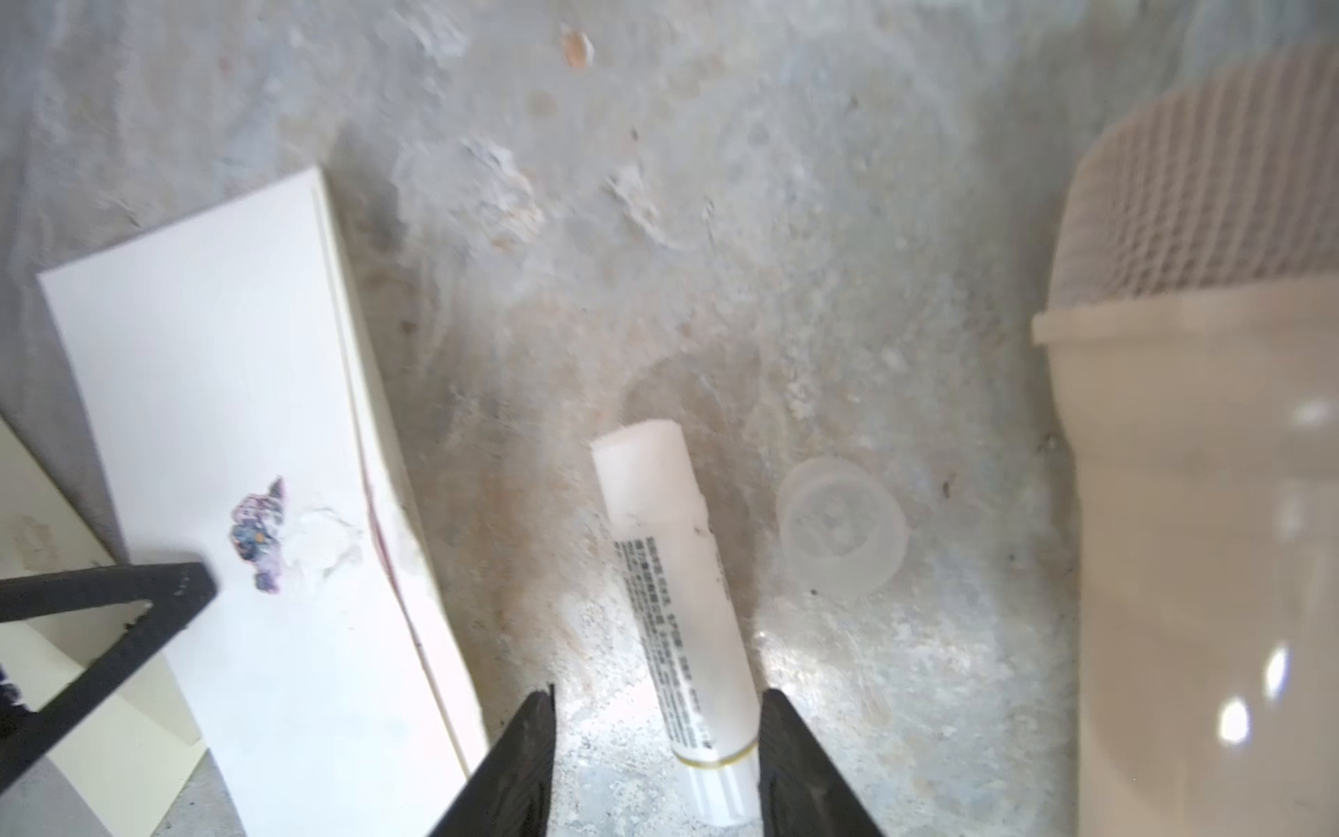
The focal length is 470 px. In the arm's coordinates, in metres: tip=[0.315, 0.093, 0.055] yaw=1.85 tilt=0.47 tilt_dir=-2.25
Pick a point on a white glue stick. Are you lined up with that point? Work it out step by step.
White glue stick: pixel (674, 579)
Where the gripper would land: (663, 668)
Offset right in the image: about 0.003 m
Offset up in the image: about 0.020 m
Image right, in the arm's axes = (cos(yaw), sin(yaw)) = (cos(1.85), sin(1.85)) = (-0.276, 0.961)
Image up, in the arm's axes = (-sin(yaw), cos(yaw)) = (-0.961, -0.276)
Move = offset right * image right + offset up * image up = 0.003 * (-0.276, 0.961) + 0.020 * (-0.961, -0.276) = (-0.020, -0.003) m
Target = tip + move = (0.315, 0.093) + (-0.020, -0.003) = (0.295, 0.090) m
Length of the move = sqrt((-0.020)^2 + (-0.003)^2) = 0.02022 m
Lined up (within 0.02 m)? 0.02022 >= 0.02, so no
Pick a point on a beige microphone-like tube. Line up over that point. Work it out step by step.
Beige microphone-like tube: pixel (1194, 471)
Where the gripper would land: (663, 668)
Offset right in the image: about 0.089 m
Offset up in the image: about 0.049 m
Image right, in the arm's axes = (cos(yaw), sin(yaw)) = (cos(1.85), sin(1.85)) = (-0.276, 0.961)
Image up, in the arm's axes = (-sin(yaw), cos(yaw)) = (-0.961, -0.276)
Move = offset right * image right + offset up * image up = 0.089 * (-0.276, 0.961) + 0.049 * (-0.961, -0.276) = (-0.072, 0.072) m
Target = tip + move = (0.315, 0.093) + (-0.072, 0.072) = (0.243, 0.165) m
Length of the move = sqrt((-0.072)^2 + 0.072^2) = 0.102 m
Already lined up (within 0.02 m)? 0.102 >= 0.02, so no
